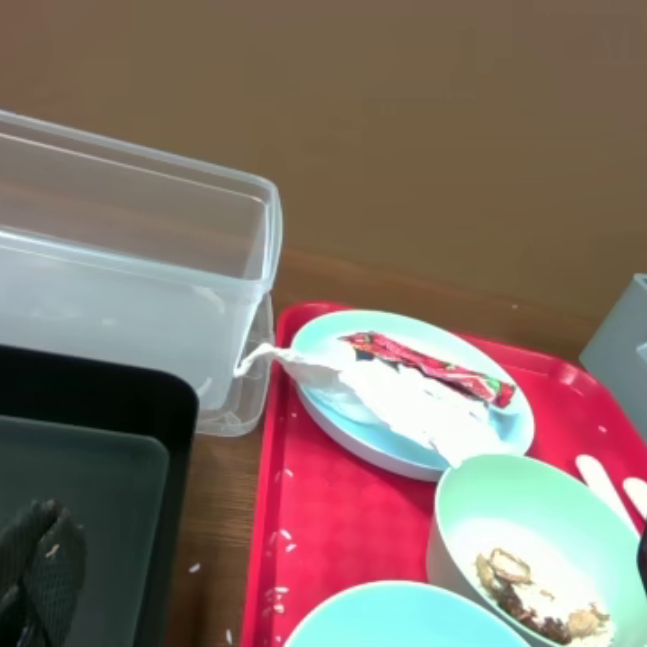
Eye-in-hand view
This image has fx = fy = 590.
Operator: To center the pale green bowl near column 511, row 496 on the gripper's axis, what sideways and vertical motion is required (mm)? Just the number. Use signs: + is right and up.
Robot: 86, -166
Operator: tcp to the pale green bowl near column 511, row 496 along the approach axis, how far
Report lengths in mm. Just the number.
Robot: 190
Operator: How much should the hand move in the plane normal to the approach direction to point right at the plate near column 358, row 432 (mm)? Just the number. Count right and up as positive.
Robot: -3, -153
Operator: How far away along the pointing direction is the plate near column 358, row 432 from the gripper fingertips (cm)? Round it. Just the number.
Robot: 23
